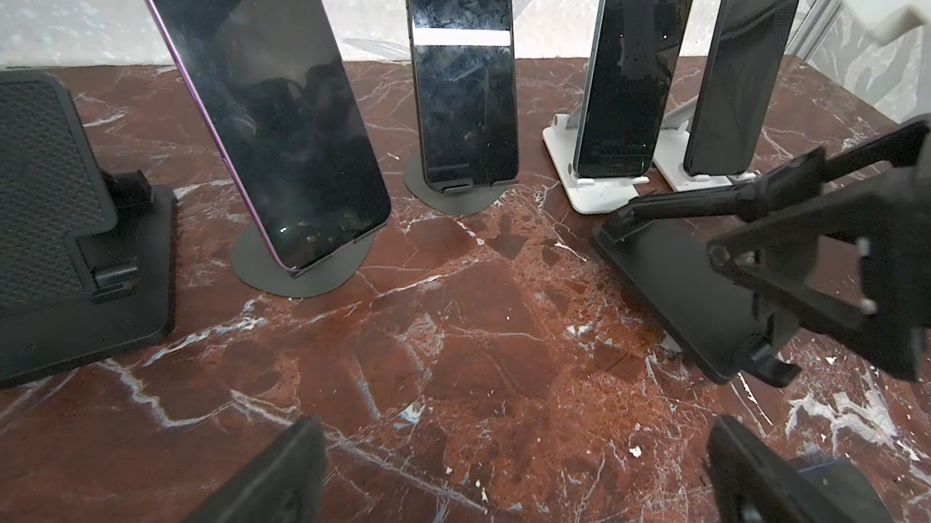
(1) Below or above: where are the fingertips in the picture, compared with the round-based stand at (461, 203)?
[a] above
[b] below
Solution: [b]
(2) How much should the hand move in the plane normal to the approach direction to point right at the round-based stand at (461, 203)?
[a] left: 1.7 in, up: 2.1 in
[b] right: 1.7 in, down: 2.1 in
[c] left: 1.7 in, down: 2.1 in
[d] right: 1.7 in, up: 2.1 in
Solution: [c]
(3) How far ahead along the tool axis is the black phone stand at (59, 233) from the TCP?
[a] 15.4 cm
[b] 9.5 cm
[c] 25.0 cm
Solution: [b]
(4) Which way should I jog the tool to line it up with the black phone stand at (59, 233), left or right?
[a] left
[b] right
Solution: [a]
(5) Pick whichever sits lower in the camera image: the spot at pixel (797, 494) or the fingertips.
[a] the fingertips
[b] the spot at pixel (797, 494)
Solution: [b]
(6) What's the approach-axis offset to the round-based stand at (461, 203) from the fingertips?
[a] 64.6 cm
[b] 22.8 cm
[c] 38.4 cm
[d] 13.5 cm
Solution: [b]
